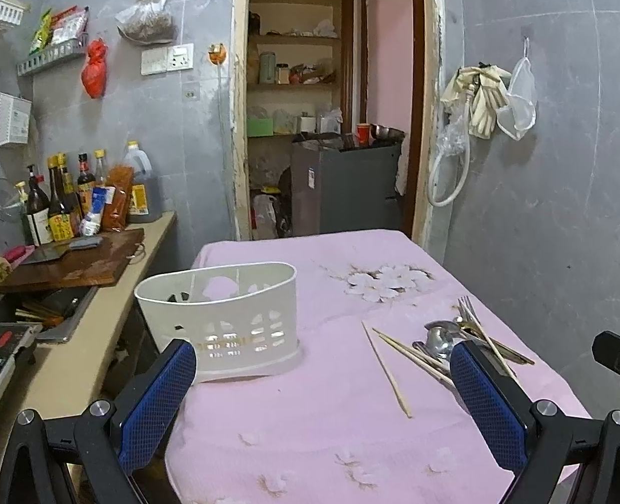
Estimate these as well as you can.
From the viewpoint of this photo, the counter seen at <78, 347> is 36.2 cm away.
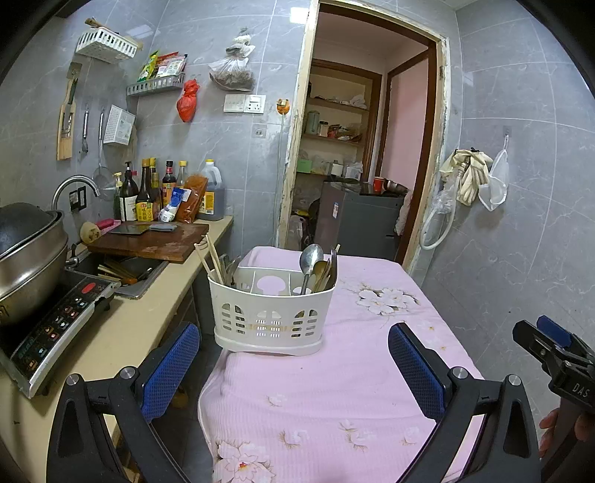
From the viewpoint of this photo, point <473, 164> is 70.0 cm away.
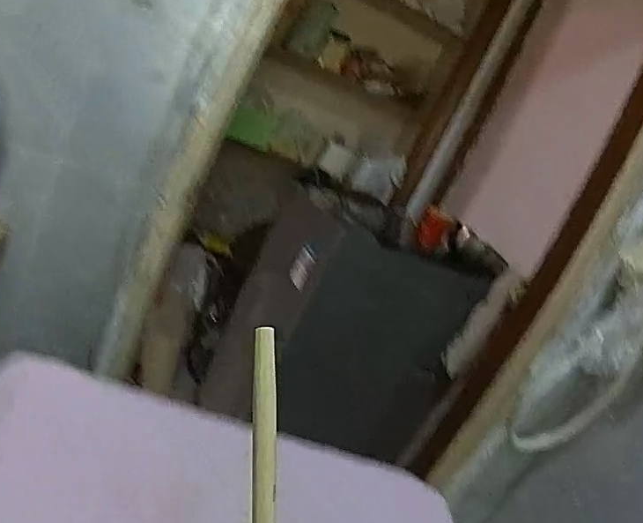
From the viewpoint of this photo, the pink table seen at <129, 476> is 38.4 cm away.
